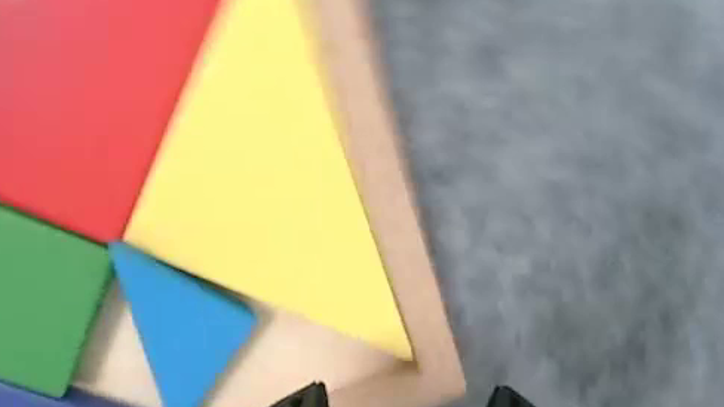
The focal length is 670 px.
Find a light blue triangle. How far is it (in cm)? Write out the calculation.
Position in the image: (193, 327)
Opposite edges: (142, 338), (243, 303)
Apparent span = √((243 - 142)² + (338 - 303)²) = 107 px
Real span ≈ 2.5 cm
Distance from the camera = focal length · real span / apparent span = 670 · 2.5 / 107 = 15.7 cm
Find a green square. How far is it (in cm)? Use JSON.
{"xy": [2, 290], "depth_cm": 14.7}
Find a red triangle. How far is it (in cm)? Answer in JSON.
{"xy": [37, 86], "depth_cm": 13.6}
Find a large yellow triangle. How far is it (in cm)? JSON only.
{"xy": [248, 204], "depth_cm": 15.3}
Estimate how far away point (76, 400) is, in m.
0.16
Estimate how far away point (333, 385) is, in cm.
17.6
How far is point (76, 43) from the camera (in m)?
0.13
